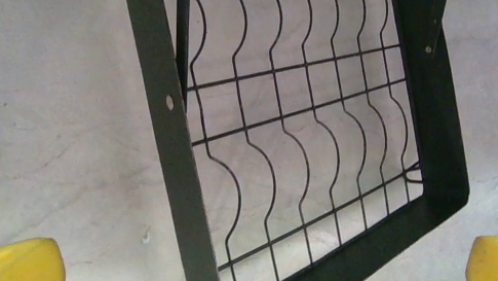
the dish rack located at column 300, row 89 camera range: 36.4 centimeters.
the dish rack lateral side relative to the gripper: Right.
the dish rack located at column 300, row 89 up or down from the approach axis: Down.
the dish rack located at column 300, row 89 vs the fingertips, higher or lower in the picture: Higher.
